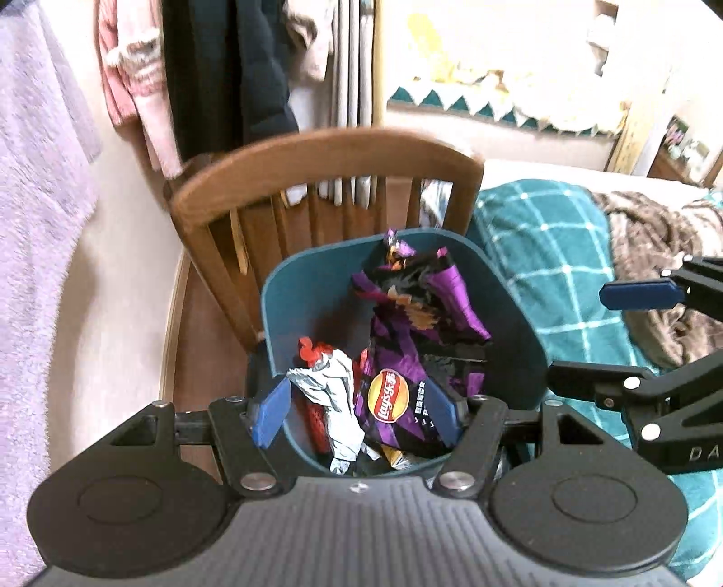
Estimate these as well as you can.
**Question:** I need to know which is nearer the camera, the point at (457, 66) or the point at (593, 251).
**Answer:** the point at (593, 251)

**Question:** Locate the teal bin and estimate the distance from the camera (cm).
**Answer:** (289, 289), 32.6 cm

**Question:** Give a pixel on the crumpled silver wrapper, and its distance along the optical axis in cm.
**Answer:** (334, 388), 30.9 cm

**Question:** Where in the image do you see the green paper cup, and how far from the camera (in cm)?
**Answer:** I don't see a green paper cup.

